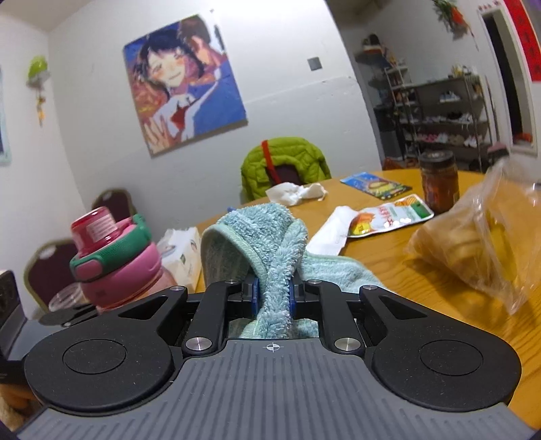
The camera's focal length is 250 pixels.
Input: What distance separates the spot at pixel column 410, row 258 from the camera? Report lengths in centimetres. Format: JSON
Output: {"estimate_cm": 28.7}
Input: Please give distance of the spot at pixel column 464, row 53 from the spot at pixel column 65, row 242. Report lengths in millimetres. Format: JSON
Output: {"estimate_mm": 3649}
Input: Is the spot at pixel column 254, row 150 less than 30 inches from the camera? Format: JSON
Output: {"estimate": false}
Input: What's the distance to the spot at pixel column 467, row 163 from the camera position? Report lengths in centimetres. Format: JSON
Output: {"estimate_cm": 224.7}
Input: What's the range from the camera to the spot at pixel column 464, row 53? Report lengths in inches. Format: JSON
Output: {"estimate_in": 65.8}
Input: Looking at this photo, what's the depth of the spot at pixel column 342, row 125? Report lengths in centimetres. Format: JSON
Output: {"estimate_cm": 170.2}
